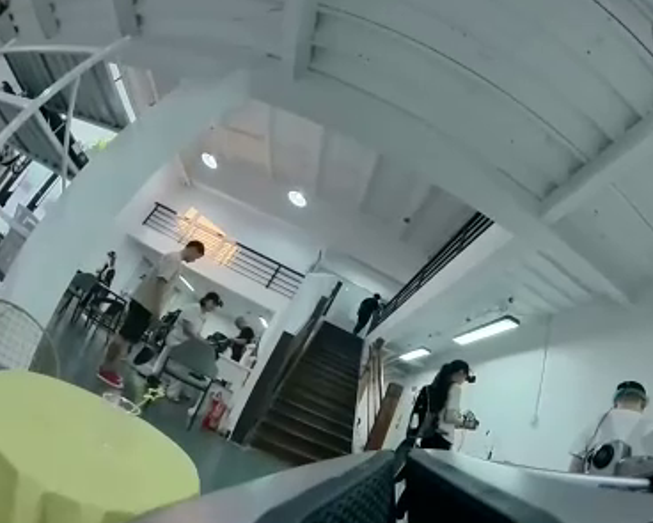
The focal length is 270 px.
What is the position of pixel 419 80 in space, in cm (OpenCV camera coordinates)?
(51.2, -116.8, 152.3)

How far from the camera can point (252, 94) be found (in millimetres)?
1952

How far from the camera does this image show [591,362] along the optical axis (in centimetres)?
149.3

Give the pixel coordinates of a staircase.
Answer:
(306, 399)

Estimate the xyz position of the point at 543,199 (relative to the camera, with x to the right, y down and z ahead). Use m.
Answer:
(1.511, -0.534, 1.542)

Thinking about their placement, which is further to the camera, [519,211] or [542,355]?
[542,355]

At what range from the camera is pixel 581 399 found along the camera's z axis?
1.397 m

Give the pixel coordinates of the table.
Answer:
(45, 481)

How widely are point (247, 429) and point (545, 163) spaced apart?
3481 millimetres

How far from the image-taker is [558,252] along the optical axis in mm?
1551

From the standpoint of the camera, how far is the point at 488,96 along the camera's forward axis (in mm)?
1347

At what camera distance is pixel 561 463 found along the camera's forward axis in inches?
47.67

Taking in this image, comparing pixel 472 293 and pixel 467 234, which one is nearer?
pixel 472 293

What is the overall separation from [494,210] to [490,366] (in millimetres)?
2436

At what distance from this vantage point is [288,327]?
9.900ft

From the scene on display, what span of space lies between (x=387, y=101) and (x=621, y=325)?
264.6 cm

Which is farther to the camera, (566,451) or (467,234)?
(467,234)

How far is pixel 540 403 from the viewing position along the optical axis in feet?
5.956

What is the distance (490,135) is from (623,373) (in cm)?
211.9
